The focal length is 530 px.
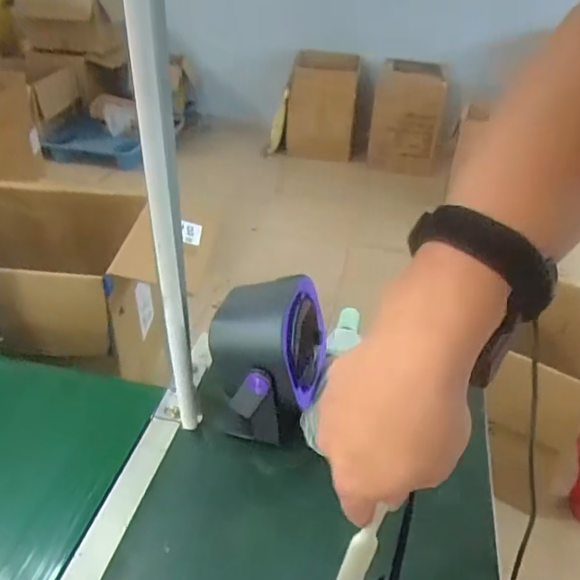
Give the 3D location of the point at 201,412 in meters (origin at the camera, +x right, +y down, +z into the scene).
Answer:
(-0.120, 0.166, 0.719)

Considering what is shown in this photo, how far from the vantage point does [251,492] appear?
61.9cm

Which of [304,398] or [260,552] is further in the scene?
[304,398]

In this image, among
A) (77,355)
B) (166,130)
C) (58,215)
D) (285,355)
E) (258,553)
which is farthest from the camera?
(58,215)

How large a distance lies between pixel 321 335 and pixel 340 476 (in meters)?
0.414

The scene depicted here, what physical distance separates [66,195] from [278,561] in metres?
1.037

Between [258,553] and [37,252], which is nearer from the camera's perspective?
[258,553]

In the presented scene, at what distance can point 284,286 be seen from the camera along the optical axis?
659mm

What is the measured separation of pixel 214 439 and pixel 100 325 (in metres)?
0.464

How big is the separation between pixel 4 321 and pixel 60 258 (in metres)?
0.397

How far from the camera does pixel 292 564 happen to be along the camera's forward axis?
0.568 m

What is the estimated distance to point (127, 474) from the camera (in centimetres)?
63.3

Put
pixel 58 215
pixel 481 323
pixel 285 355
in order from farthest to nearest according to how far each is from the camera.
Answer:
pixel 58 215 → pixel 285 355 → pixel 481 323

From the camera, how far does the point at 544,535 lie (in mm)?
1431

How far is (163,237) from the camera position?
0.538m

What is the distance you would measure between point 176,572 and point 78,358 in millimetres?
612

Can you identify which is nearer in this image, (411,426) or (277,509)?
(411,426)

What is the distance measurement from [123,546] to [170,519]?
0.054 m

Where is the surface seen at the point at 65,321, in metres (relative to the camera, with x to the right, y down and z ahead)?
(-0.430, 0.059, 1.021)

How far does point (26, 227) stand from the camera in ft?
4.362

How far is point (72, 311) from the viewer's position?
1.012 metres

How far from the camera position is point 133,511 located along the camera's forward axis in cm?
60.5

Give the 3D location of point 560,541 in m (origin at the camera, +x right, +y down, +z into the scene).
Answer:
(0.717, 0.667, 1.412)
